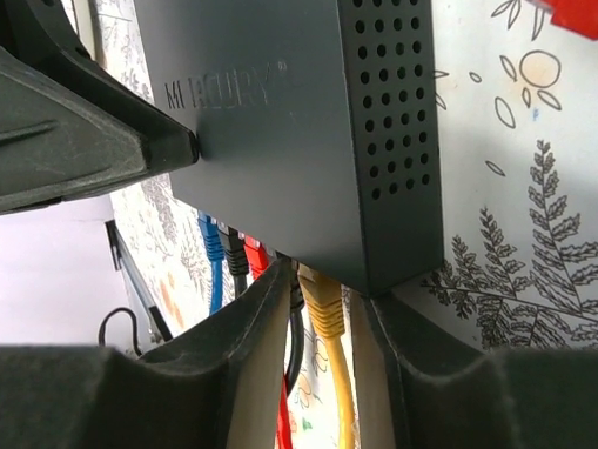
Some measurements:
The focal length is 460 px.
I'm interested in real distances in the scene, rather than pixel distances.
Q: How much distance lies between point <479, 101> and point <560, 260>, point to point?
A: ~3.6 cm.
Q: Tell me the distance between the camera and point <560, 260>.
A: ~8.8 cm.
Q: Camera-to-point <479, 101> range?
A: ~9.4 cm.
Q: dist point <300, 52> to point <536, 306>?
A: ~7.6 cm.
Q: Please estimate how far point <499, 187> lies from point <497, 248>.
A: ~1.4 cm.
